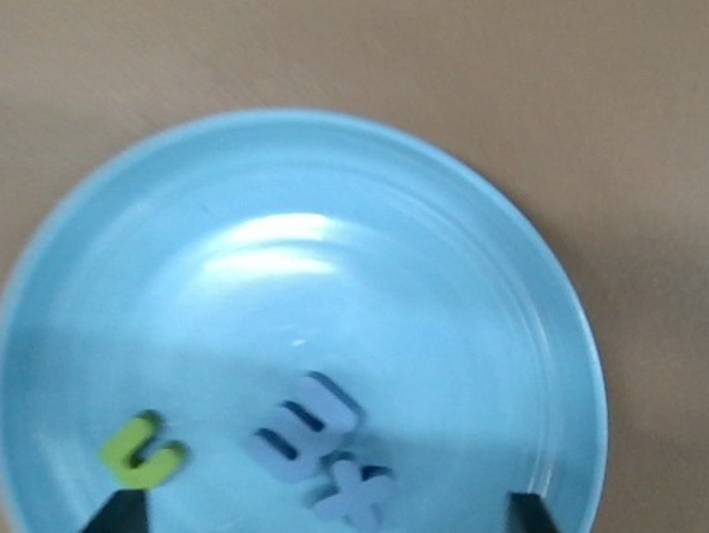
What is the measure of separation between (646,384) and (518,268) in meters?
0.066

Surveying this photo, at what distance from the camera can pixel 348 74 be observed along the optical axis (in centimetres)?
22.4

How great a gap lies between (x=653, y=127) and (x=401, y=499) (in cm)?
15.1

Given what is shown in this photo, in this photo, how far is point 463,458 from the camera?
0.223 meters

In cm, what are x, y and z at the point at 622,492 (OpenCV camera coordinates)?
(9.3, 7.9, 22.6)

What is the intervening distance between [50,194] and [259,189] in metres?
0.081

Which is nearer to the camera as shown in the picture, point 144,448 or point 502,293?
point 502,293

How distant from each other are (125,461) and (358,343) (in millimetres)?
92

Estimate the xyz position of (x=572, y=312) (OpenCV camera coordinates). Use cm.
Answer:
(6.6, 1.4, 19.8)

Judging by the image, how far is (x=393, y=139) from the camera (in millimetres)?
197

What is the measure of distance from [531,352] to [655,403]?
52mm

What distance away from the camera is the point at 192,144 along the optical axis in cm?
20.9

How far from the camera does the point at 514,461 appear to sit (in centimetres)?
21.7

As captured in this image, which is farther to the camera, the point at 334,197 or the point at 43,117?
the point at 43,117

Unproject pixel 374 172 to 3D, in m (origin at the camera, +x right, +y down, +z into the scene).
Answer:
(0.006, -0.029, 0.209)

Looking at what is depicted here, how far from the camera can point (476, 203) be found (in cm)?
20.0

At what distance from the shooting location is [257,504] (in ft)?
0.769

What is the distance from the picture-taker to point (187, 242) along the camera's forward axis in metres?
0.224

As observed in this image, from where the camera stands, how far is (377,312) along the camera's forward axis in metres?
0.223

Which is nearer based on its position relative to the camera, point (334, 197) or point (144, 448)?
point (334, 197)

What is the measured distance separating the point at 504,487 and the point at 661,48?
0.153 metres
